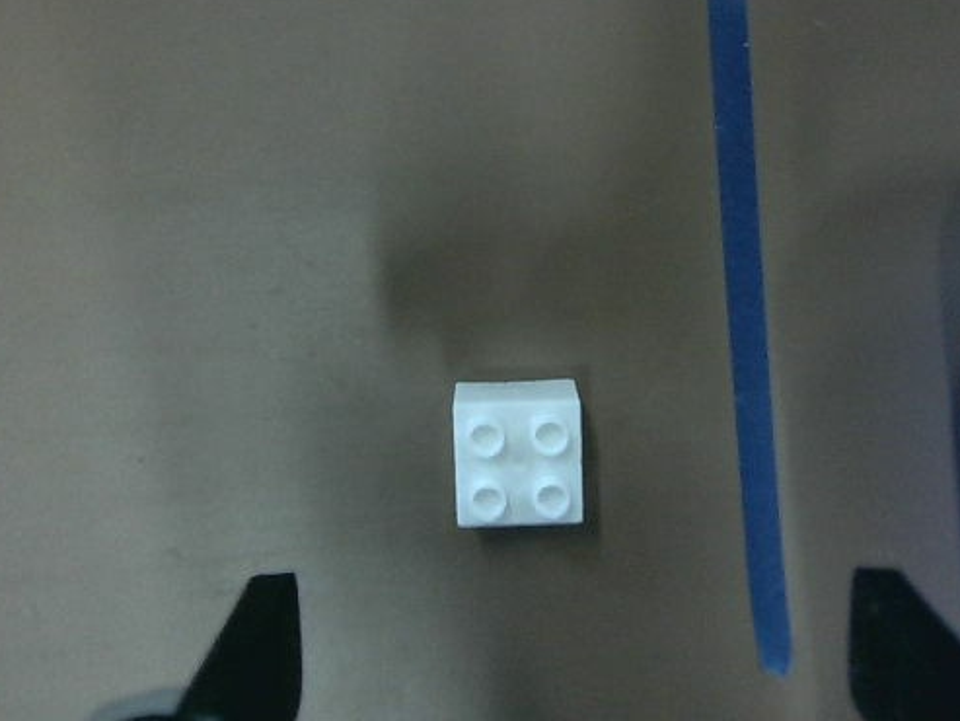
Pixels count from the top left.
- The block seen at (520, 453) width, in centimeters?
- 3.2 centimeters
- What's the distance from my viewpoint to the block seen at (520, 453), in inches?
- 9.0 inches
